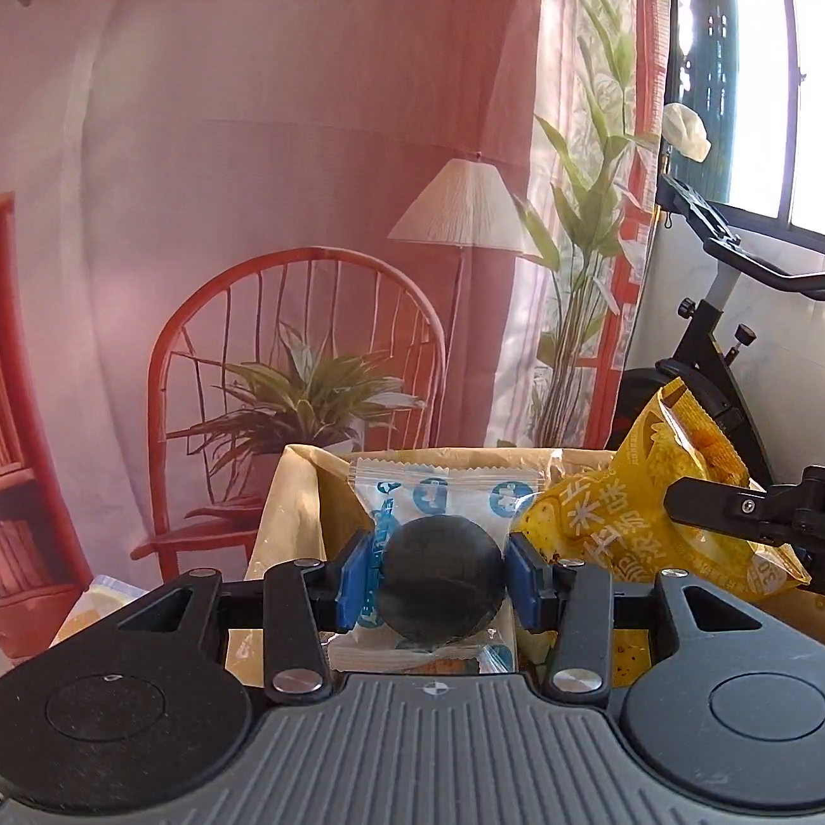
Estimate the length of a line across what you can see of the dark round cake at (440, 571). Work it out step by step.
True size ~ 3.7 cm
Opposite edges: (440, 514), (440, 645)
Size in pixels = 645 - 514 = 131 px
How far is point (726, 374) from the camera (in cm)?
100.1
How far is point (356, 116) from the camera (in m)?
0.443
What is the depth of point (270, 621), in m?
0.075
